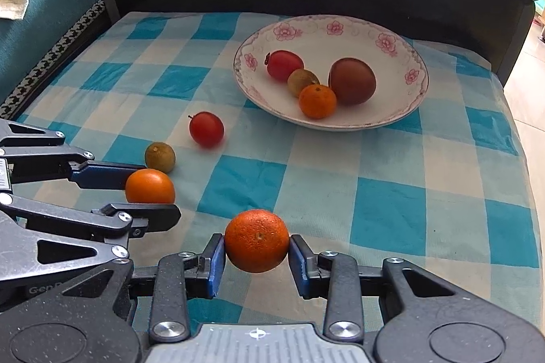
Is the breadth of the glossy red fruit @ (207, 127) smaller than 0.04 metres?
A: No
B: Yes
-> B
Find the depth of the glossy red fruit @ (207, 127).
A: 0.240 metres
B: 0.146 metres
-> A
Based on this photo, what's the distance between the dull olive-brown fruit @ (301, 78) and the blue-and-white checked cloth @ (434, 189)?
A: 0.078 metres
B: 0.147 metres
-> B
Which has the lower depth value, the dull olive-brown fruit @ (301, 78) or the blue-and-white checked cloth @ (434, 189)?
A: the blue-and-white checked cloth
B: the dull olive-brown fruit
-> A
